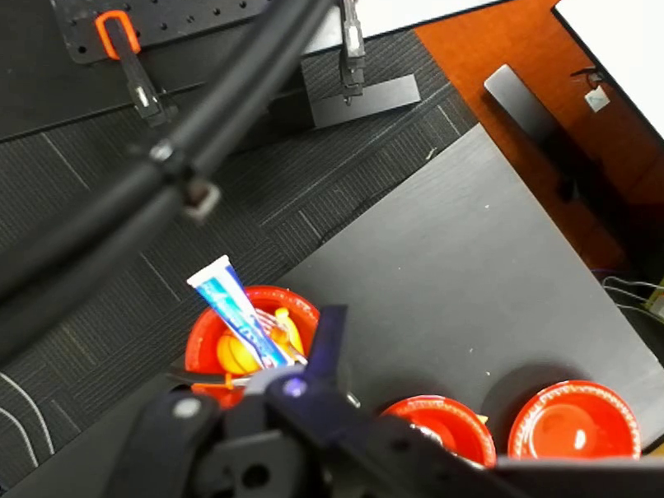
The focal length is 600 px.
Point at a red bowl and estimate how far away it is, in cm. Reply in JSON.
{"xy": [577, 423], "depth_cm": 82.7}
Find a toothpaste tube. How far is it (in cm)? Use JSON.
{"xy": [217, 285], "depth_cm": 68.6}
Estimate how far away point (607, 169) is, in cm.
156.6
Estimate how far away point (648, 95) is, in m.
0.927
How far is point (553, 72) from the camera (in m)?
1.557
